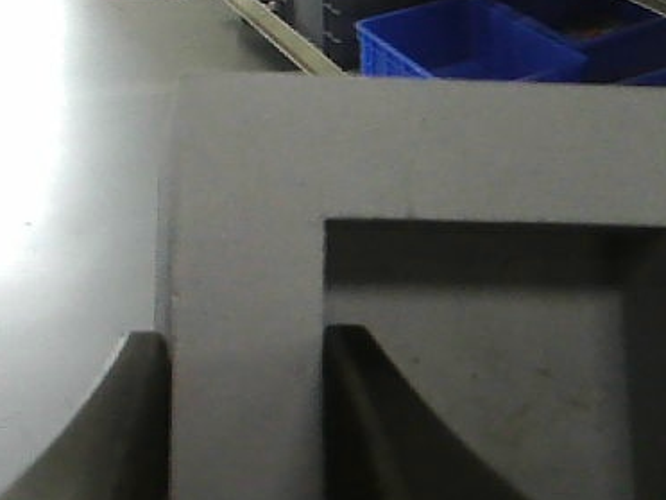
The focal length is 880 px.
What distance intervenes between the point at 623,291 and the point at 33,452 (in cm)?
137.7

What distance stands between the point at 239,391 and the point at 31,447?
1.387 metres

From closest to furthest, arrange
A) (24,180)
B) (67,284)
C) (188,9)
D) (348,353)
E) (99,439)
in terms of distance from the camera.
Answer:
(99,439), (348,353), (67,284), (24,180), (188,9)

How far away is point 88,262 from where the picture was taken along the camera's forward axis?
1778 mm

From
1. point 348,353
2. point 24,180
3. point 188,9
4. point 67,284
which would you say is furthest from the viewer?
point 188,9

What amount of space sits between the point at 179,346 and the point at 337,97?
40 mm

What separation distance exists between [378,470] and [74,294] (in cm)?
168.4

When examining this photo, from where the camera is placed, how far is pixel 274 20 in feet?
7.925

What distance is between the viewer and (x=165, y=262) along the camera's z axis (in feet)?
0.401

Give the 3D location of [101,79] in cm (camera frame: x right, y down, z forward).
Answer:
(-66.2, -48.5, 245.7)

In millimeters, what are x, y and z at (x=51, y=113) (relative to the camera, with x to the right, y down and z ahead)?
(-744, -357, 2266)

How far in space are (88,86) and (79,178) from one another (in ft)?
1.594

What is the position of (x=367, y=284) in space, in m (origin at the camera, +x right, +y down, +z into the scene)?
(0.005, 0.005, 0.131)

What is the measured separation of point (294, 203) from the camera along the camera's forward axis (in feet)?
0.387

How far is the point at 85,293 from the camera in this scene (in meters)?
1.703

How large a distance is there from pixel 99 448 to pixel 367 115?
0.058 metres

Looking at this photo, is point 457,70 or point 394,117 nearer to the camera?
point 394,117

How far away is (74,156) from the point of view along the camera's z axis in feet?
6.887

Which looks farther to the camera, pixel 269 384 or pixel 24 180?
pixel 24 180

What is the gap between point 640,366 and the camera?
0.136 metres

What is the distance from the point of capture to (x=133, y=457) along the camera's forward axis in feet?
0.284

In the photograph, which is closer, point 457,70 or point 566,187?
point 566,187

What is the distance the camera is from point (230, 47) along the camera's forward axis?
8.932ft
